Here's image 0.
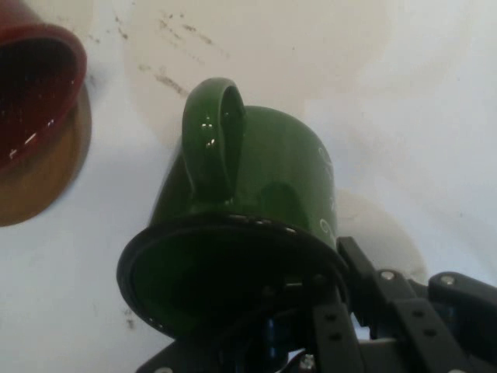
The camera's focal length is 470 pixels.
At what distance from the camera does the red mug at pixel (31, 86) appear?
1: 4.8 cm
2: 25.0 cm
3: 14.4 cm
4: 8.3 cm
2
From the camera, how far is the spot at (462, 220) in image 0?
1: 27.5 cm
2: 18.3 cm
1
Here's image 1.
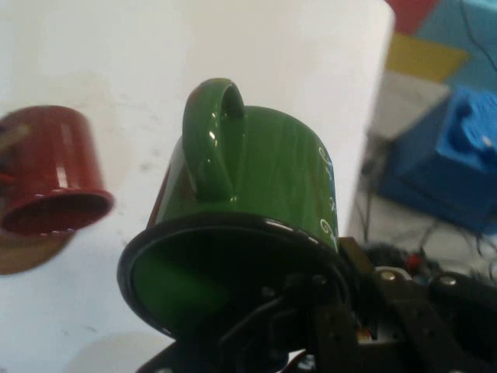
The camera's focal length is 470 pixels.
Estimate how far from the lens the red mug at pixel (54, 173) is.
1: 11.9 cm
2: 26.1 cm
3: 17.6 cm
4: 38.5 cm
4
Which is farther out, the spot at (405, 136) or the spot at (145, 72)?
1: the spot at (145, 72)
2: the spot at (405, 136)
2
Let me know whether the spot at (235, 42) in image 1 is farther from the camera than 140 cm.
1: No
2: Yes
1
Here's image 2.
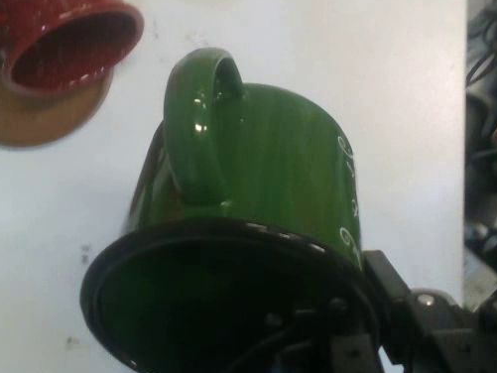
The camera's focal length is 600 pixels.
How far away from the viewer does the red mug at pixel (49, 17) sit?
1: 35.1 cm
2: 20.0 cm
1
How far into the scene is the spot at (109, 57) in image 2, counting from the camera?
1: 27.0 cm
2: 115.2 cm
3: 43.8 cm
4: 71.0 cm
3
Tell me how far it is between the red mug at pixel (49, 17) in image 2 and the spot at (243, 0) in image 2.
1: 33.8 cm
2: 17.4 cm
2
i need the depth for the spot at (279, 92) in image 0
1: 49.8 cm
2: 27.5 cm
2
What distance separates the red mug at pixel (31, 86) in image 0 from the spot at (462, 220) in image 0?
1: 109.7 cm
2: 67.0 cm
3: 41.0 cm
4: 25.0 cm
4
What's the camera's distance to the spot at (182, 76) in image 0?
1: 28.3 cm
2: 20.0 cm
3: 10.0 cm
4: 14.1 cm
1
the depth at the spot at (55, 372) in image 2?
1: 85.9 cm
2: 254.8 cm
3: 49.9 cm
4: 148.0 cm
3
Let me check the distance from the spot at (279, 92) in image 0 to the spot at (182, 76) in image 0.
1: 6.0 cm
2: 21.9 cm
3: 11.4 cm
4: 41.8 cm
1
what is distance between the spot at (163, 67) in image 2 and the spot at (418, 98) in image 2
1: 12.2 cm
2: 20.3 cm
2
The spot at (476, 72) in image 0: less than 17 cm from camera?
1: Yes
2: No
2
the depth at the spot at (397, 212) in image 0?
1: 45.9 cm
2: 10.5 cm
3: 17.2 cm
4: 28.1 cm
4
